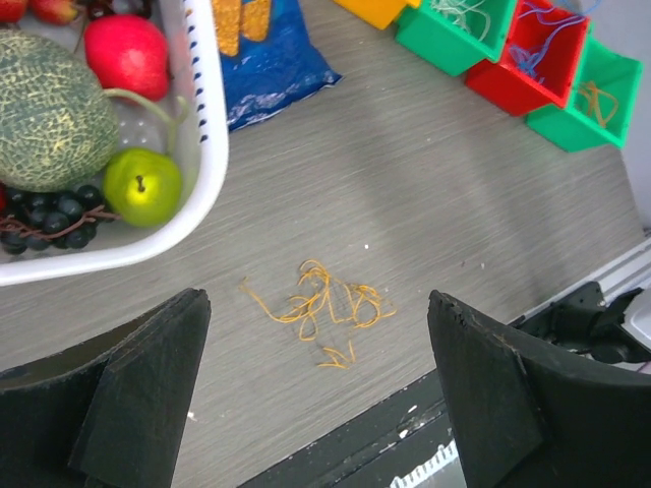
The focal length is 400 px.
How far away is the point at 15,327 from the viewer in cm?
37.2

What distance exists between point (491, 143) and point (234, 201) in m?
0.381

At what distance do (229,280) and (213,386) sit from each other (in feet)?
0.386

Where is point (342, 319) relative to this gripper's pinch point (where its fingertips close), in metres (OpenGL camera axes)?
(0.023, -0.072, -0.340)

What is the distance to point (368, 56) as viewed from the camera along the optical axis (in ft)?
1.675

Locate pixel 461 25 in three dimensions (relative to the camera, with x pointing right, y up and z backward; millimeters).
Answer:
(187, 305, -548)

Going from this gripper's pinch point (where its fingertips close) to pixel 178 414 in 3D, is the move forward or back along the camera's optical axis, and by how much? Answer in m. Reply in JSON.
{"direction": "back", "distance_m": 0.034}

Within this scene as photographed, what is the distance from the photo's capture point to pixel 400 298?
51.9 cm

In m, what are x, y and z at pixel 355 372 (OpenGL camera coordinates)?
(0.036, -0.157, -0.494)

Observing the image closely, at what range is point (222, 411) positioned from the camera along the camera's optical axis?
1.435 ft

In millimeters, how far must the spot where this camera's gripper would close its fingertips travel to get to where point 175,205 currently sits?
267

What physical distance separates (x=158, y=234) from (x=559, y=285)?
595mm

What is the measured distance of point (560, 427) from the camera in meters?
0.066

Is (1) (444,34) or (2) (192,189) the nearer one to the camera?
(2) (192,189)

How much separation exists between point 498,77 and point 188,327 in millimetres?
536

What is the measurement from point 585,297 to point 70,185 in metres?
0.703

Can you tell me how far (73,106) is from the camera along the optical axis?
29.5cm

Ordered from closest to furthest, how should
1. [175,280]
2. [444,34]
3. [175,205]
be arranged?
[175,205] < [175,280] < [444,34]

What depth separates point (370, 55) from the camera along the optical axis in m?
0.511

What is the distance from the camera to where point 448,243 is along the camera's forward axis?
548mm

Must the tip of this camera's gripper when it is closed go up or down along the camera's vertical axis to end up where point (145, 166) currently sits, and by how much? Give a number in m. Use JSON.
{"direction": "up", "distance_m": 0.088}

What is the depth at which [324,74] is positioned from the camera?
45.2 centimetres

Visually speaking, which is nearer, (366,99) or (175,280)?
(175,280)

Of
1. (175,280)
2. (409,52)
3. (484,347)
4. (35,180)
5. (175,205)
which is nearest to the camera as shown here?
(484,347)

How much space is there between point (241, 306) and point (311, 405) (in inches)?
5.77

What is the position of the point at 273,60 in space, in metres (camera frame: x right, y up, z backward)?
(-0.058, 0.203, -0.434)

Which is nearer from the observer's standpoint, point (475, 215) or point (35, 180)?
point (35, 180)
